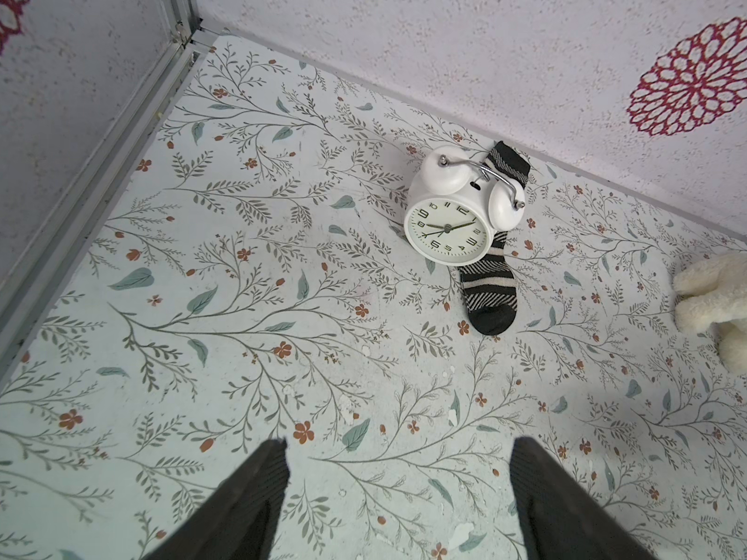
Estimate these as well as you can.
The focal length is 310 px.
What's the straight-line gap from fingertip to the sock at (486,276)?
Answer: approximately 33.3 cm
Tell me which way, left or right, the TCP should go for the white alarm clock at (464,201).
Answer: right
What advance is still needed to bring the fingertips level with the white alarm clock at (464,201)?
Answer: approximately 24.6 cm
